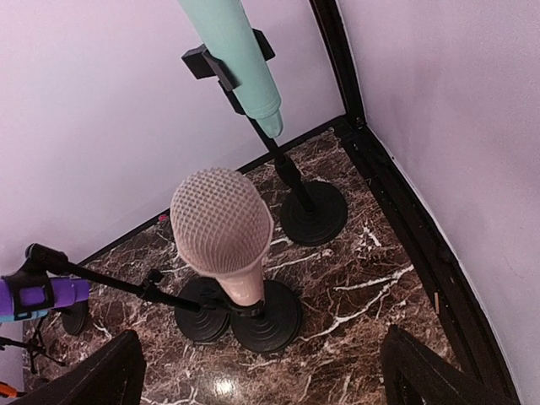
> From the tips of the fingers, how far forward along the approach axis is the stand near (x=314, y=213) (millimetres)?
330mm
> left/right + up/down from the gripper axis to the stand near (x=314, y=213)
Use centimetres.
right 7.8cm, then down 11.7cm
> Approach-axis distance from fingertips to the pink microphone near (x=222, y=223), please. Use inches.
1.6in
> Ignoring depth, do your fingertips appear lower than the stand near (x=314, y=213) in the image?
yes
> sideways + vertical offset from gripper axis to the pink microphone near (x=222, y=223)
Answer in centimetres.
left 1.7cm, then up 2.9cm
